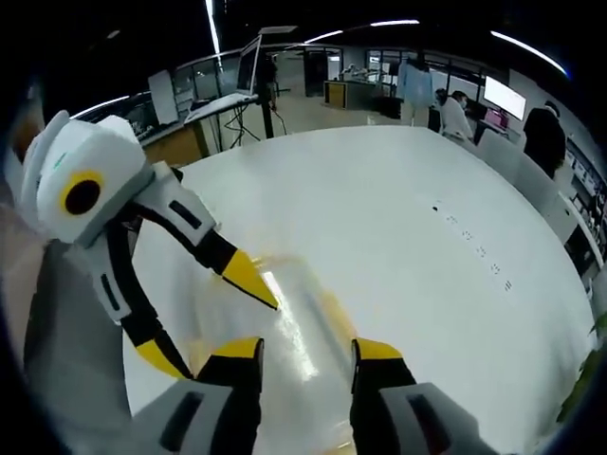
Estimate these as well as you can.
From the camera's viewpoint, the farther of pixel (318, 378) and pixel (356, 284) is pixel (356, 284).
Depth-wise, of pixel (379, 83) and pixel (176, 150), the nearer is pixel (176, 150).
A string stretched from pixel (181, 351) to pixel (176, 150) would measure 184.2 cm.
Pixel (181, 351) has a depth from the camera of 17.5 cm.
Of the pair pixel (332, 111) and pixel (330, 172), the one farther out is pixel (332, 111).
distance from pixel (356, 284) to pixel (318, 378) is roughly 11.8 cm
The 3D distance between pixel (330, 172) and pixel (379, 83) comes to 448.5 cm.
